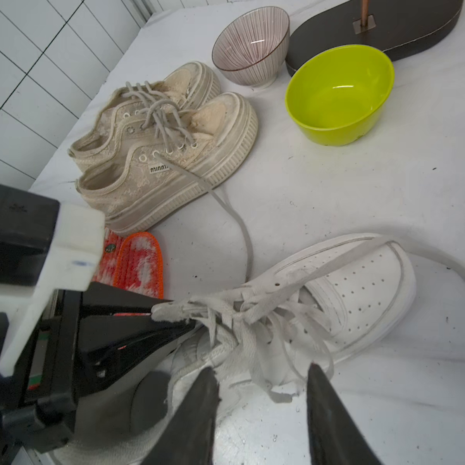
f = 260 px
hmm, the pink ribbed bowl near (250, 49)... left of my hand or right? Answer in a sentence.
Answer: With the gripper as reference, the pink ribbed bowl near (250, 49) sits to the left.
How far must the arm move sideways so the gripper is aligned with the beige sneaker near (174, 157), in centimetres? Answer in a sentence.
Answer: The side-to-side move that centers the gripper on the beige sneaker near (174, 157) is 10.8 centimetres to the left.
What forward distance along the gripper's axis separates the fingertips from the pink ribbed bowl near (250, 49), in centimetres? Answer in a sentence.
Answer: The gripper's remaining advance to be level with the pink ribbed bowl near (250, 49) is 42.1 centimetres.
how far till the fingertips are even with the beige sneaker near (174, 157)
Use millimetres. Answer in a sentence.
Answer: Looking down the gripper's axis, the fingertips are behind the beige sneaker near (174, 157) by 268 millimetres.
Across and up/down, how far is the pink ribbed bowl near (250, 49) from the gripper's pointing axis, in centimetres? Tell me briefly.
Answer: You'd move 1.8 centimetres to the left and 14.6 centimetres up.
